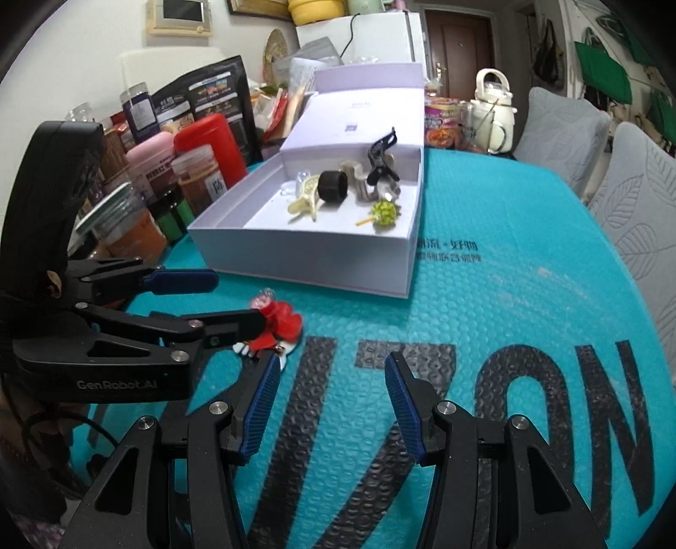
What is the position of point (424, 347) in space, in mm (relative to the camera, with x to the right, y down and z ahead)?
(65, 42, 172)

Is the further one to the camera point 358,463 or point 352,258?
point 352,258

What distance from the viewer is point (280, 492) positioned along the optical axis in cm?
11.8

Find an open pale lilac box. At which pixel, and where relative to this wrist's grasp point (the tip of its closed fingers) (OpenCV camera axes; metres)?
(304,262), offset (-0.024, -0.058, 0.086)

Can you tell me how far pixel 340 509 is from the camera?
107mm

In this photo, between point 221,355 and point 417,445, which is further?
point 221,355

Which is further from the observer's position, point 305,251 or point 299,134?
point 299,134

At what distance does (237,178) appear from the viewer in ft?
1.317

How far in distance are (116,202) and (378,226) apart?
1.070ft

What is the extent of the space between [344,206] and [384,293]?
0.155 meters

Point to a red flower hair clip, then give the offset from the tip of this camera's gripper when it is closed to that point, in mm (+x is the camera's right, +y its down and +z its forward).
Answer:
(281, 319), offset (-39, -13, 63)

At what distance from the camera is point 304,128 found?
38.1cm

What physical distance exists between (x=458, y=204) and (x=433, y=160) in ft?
0.452

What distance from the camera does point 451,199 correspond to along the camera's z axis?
296 mm

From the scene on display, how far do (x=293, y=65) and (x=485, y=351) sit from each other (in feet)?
2.446

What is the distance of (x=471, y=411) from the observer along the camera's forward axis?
0.134m

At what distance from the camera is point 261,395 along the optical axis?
3.47 inches

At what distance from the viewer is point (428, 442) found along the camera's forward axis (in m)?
0.065

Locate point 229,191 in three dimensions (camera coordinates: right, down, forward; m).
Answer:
(-0.127, -0.119, 0.288)
